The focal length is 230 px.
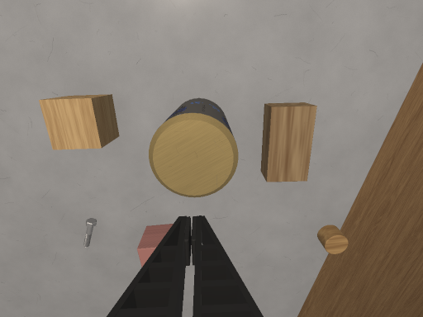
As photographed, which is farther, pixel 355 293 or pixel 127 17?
pixel 355 293

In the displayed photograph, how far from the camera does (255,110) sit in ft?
0.895

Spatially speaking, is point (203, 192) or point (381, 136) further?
point (381, 136)

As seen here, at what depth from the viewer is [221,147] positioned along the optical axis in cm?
16.1

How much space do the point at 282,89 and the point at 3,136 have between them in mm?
344

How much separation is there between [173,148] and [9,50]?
239mm

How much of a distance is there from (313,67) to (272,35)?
59mm

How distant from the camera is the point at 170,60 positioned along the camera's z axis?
25.3cm

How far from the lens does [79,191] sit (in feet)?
1.008

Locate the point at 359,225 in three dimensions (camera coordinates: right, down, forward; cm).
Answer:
(91.1, 41.6, 140.4)

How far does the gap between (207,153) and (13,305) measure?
1.525 feet

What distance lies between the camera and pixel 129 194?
1.017 feet

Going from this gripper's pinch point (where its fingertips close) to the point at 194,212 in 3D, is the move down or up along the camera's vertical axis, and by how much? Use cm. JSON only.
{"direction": "down", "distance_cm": 4.6}

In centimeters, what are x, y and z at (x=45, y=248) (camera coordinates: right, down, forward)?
(-24.9, 13.5, 34.0)

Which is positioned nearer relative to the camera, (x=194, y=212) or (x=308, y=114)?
(x=308, y=114)

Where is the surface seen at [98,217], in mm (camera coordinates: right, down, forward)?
(-160, 84, 322)

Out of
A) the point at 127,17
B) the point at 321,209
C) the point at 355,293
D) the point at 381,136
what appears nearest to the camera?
the point at 127,17

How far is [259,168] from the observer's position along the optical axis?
299 millimetres

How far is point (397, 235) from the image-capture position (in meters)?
1.433

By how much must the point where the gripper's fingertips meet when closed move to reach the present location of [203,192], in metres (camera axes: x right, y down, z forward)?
(0.002, -0.004, 0.075)

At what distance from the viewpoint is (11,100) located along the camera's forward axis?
26.6 centimetres

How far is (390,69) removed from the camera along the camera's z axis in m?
0.259

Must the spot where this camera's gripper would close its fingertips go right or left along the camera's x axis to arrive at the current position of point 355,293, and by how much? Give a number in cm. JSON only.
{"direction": "right", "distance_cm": 101.7}

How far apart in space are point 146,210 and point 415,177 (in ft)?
5.213

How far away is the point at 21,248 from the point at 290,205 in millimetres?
400

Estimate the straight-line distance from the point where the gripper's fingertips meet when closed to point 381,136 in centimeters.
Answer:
29.7

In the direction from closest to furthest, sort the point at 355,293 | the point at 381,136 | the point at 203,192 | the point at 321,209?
the point at 203,192, the point at 381,136, the point at 321,209, the point at 355,293
